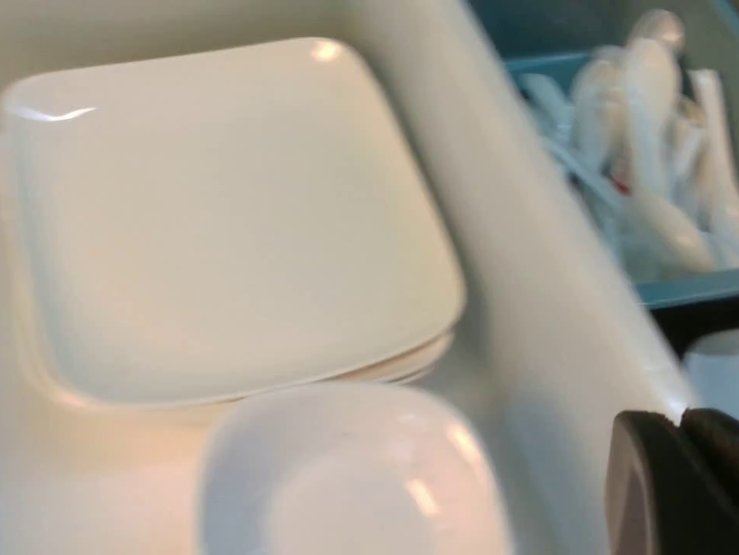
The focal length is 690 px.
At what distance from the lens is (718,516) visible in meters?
0.085

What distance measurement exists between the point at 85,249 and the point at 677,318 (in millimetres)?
350

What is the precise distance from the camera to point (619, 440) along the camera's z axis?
0.359 feet

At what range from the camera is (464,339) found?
458mm

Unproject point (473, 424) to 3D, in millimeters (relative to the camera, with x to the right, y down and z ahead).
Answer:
(65, 92, 430)

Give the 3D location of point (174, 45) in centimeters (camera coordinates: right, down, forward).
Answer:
(-13.3, -15.9, 48.6)

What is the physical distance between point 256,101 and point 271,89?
0.044 feet

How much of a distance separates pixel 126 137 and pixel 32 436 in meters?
0.186

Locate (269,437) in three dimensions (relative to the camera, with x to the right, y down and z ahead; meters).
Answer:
(-0.043, 0.069, 0.301)

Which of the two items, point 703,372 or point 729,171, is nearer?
point 703,372

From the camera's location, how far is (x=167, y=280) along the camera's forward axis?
0.403m

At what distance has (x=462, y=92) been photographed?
0.435 meters

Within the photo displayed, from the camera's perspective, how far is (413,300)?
40.7cm

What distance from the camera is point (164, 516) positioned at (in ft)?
1.278

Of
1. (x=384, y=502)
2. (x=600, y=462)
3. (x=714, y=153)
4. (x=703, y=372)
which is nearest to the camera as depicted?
(x=384, y=502)

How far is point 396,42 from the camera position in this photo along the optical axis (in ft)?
1.608

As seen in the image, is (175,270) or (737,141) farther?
(737,141)

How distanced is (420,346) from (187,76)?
0.238m

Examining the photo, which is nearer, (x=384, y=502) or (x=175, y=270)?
(x=384, y=502)

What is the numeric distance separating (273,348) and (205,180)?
0.121 metres

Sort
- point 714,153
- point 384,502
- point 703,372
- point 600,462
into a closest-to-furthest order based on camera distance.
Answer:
point 384,502 → point 600,462 → point 703,372 → point 714,153

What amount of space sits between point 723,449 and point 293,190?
14.36 inches

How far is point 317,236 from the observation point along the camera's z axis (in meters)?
0.426
